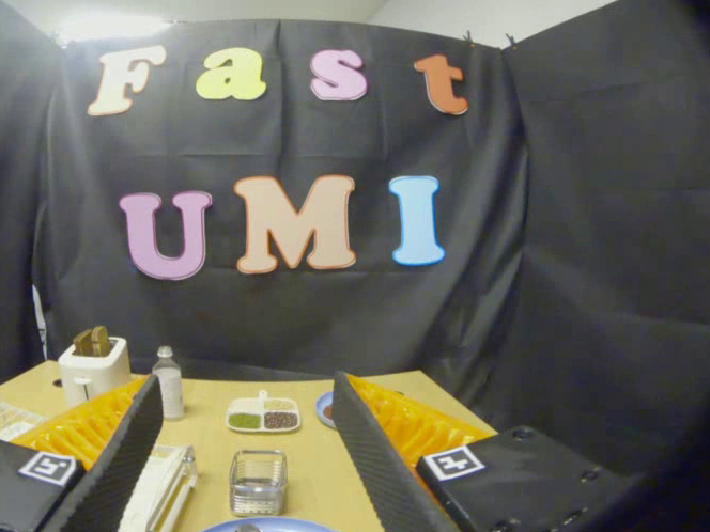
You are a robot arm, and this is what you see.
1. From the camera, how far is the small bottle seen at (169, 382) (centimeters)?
56.7 cm
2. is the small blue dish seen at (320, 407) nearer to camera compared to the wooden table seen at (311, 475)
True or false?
false
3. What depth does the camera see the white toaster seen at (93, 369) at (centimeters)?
48.5 cm
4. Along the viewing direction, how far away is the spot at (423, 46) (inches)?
43.3 in
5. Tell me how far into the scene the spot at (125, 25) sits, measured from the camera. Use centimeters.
87.4 cm
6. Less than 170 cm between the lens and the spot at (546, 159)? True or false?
true
